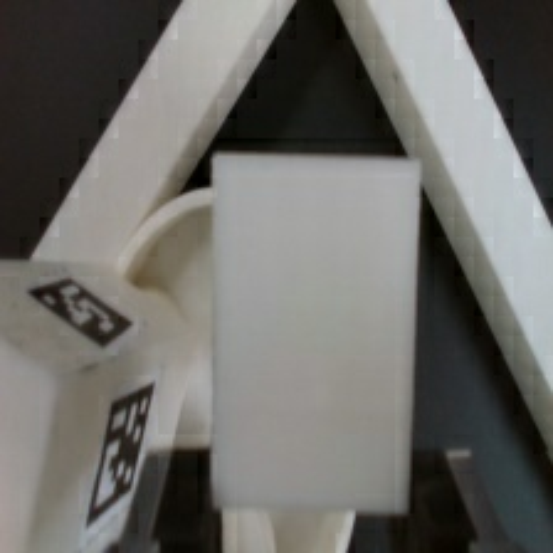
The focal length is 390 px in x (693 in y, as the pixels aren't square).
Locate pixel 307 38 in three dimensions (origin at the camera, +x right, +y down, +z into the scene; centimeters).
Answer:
(1.1, -5.5, 16.3)

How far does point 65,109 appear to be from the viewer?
164 millimetres

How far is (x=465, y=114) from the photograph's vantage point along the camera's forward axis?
13.5cm

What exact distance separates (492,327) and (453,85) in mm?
66

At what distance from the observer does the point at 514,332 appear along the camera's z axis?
147mm

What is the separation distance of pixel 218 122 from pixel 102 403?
0.08 meters

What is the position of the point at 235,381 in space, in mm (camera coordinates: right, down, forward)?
(-8, 11, 71)

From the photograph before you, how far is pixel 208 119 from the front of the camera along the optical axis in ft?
0.46

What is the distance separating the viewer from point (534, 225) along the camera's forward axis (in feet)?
0.45

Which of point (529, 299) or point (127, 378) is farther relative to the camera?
point (529, 299)

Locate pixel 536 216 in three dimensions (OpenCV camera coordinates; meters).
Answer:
(0.090, -0.011, 0.137)

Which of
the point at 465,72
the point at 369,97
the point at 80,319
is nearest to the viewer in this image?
the point at 80,319

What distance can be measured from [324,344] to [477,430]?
0.13 metres

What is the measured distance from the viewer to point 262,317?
0.07m

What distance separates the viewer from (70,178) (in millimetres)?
166

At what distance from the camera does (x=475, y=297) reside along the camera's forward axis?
17.0cm

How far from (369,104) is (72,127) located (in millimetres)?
125

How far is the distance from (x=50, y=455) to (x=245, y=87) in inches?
4.39

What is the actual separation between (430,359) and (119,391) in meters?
0.13

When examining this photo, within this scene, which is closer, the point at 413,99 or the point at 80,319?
the point at 80,319

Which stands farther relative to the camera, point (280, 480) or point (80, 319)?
point (80, 319)

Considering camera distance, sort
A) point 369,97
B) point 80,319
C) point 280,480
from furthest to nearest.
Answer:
point 369,97 > point 80,319 > point 280,480

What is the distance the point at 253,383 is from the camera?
0.07 metres
